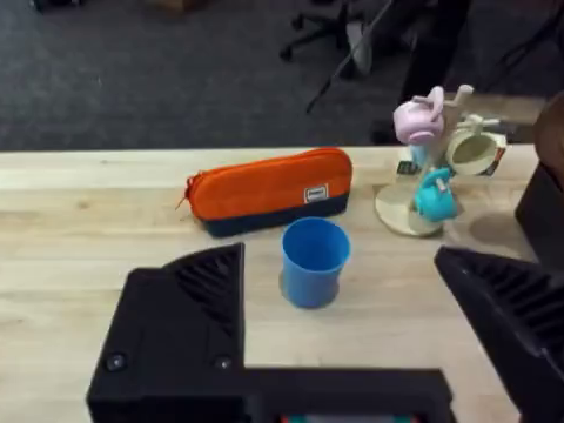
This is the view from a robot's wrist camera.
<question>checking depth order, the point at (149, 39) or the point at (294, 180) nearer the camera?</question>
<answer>The point at (294, 180)</answer>
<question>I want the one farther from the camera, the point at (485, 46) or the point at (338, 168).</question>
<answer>The point at (485, 46)</answer>
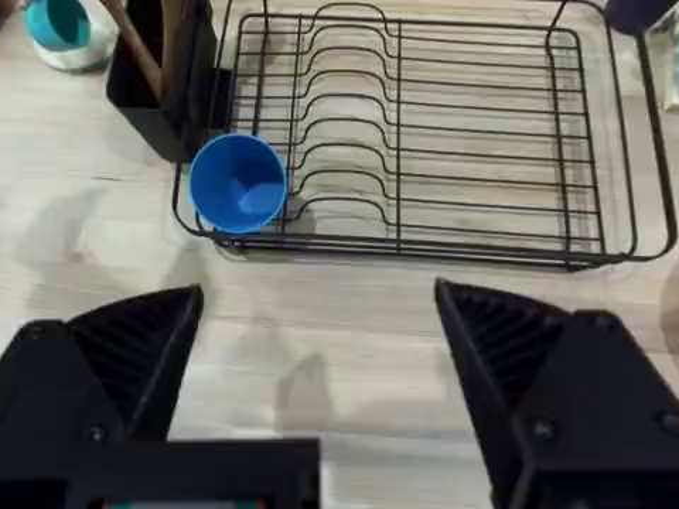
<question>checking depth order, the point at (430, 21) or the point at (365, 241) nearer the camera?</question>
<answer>The point at (365, 241)</answer>
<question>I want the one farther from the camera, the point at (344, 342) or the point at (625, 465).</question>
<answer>The point at (344, 342)</answer>
